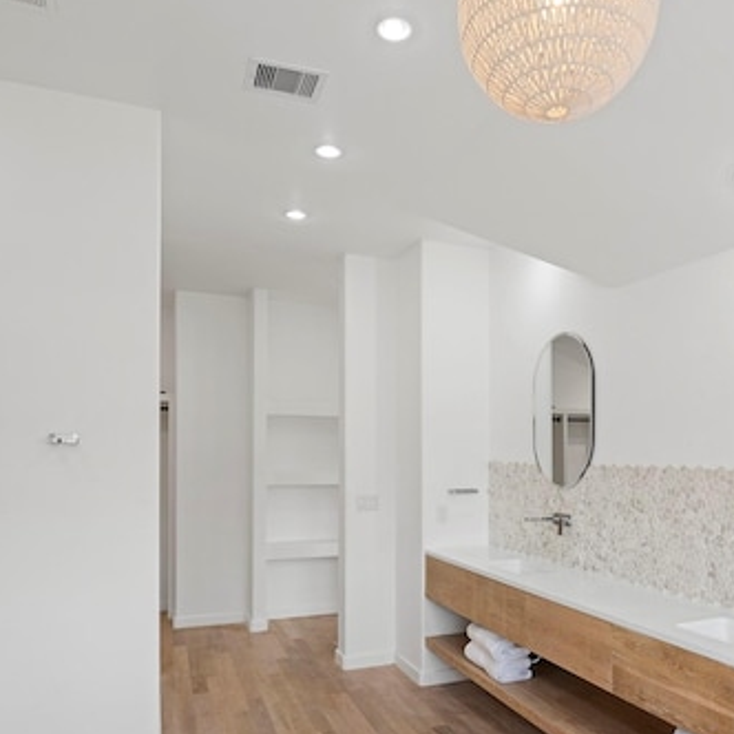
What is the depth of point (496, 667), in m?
3.602
